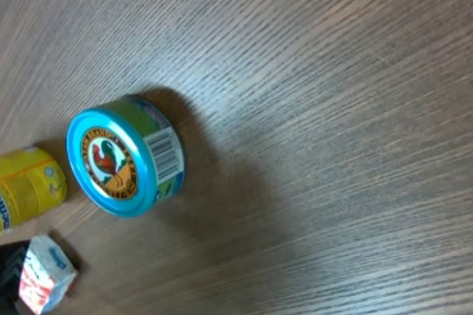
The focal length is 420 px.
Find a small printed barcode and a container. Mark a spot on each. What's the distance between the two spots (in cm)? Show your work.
Small printed barcode: pixel (161, 140), depth ≈ 25.0 cm
Container: pixel (126, 160), depth ≈ 25.1 cm
Offset across the image ≈ 2.4 cm
Depth offset = 25.1 - 25.0 = 0.1 cm
Total distance = sqrt(offset across the image^2 + depth offset^2) = sqrt(2.4^2 + 0.1^2) = 2.4 cm
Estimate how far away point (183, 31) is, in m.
0.231
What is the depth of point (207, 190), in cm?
27.3
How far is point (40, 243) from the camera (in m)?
0.388
